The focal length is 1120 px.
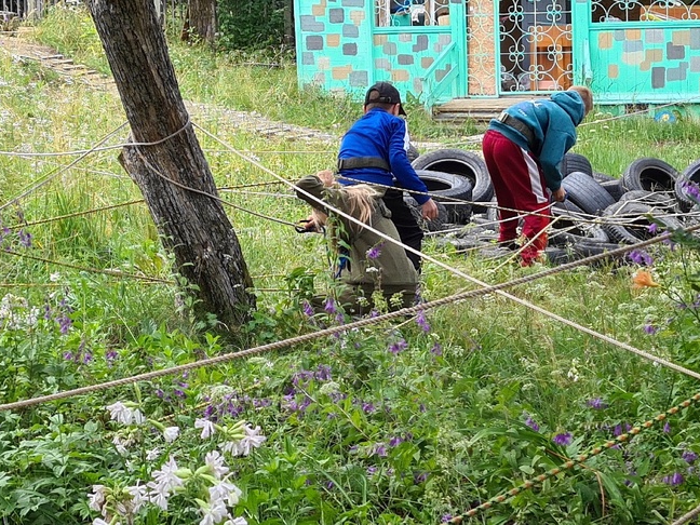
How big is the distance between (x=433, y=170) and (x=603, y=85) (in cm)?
652

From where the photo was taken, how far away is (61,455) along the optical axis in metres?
3.39

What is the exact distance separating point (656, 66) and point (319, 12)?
15.7 ft

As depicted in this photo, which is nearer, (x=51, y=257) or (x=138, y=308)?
(x=138, y=308)

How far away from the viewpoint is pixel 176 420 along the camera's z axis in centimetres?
386

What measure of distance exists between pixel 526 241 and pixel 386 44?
9.30 meters

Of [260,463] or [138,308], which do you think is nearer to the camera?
[260,463]

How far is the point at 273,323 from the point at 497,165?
127 inches

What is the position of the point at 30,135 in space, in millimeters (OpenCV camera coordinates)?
(-2578, -1025, 8998)

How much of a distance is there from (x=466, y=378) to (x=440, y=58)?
39.0 ft

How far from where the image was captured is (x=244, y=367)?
4482mm

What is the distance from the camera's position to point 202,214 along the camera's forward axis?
5196 mm

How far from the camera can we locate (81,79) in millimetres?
14803

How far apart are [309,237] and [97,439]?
3102 millimetres

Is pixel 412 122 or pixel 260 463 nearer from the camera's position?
pixel 260 463

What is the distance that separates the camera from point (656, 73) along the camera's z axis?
15.3m

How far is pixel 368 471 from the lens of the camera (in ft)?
11.6

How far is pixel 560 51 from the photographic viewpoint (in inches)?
626

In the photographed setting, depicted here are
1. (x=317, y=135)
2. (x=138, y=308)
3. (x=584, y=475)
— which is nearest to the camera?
(x=584, y=475)

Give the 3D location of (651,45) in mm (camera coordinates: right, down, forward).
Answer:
(4119, -2956, 15343)

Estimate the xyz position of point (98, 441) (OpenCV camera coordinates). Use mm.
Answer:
(-809, 576, 3593)

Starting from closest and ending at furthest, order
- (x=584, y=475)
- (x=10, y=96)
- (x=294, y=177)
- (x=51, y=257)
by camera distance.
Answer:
(x=584, y=475)
(x=51, y=257)
(x=294, y=177)
(x=10, y=96)

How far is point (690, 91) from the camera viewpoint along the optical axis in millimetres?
15171
